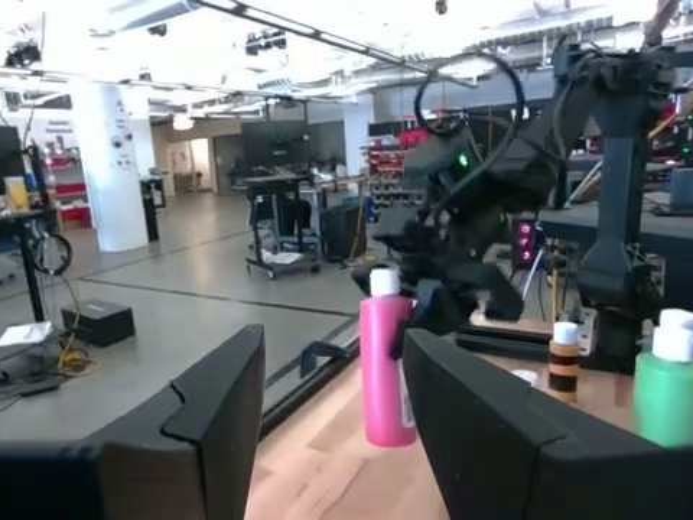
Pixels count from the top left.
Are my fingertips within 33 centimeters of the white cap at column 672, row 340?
no

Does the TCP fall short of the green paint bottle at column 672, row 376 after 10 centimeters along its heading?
yes

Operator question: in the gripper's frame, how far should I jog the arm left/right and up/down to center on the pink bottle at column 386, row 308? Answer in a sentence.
To line the gripper up with the pink bottle at column 386, row 308 in its own frame, it should move 7.0 centimeters to the right and 12.0 centimeters down.

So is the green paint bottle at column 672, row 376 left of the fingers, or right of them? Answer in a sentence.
It's right for the green paint bottle at column 672, row 376.

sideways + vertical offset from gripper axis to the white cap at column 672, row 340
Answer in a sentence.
The alignment correction needed for the white cap at column 672, row 340 in the gripper's frame is 31.3 centimeters to the right and 14.1 centimeters down.

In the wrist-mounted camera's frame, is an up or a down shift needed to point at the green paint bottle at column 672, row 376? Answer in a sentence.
Go down to aim at the green paint bottle at column 672, row 376.

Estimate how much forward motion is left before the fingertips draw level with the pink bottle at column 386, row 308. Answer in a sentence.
That'd be 27.4 centimeters.

